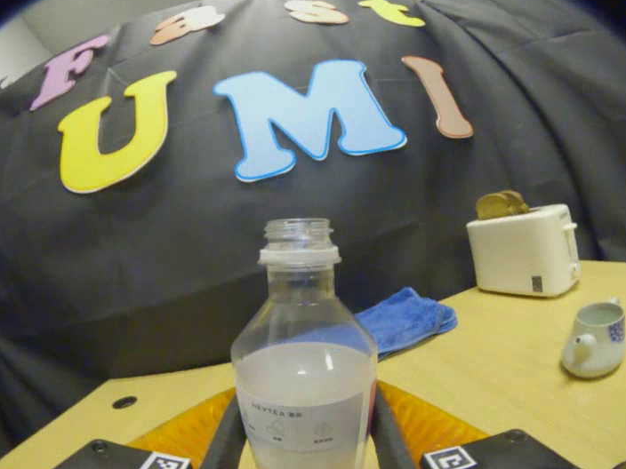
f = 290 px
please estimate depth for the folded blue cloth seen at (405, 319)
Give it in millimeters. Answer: 479 millimeters
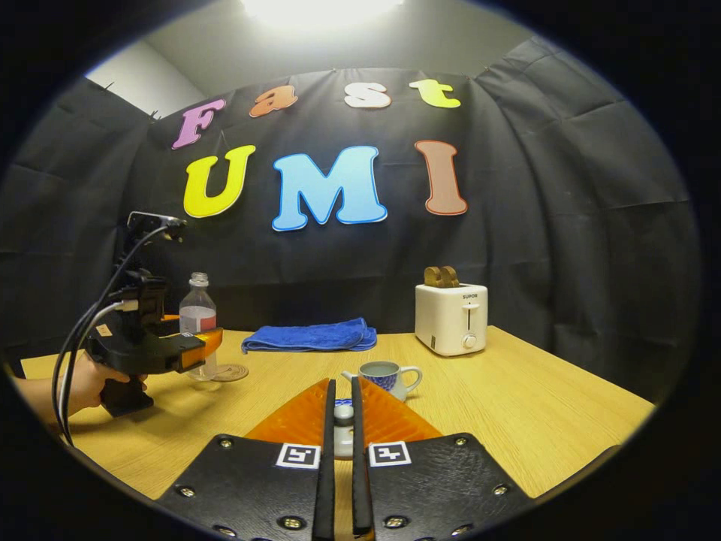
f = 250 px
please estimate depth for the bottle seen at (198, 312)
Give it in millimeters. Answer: 276 millimeters
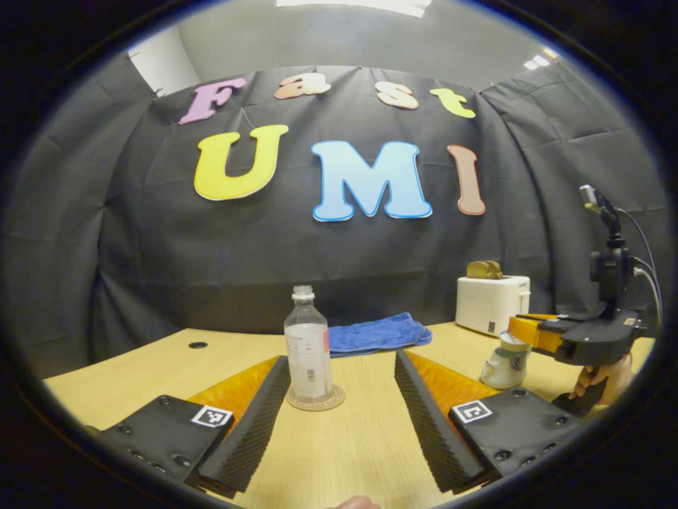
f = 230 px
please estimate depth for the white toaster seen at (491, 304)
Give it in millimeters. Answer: 488 millimeters
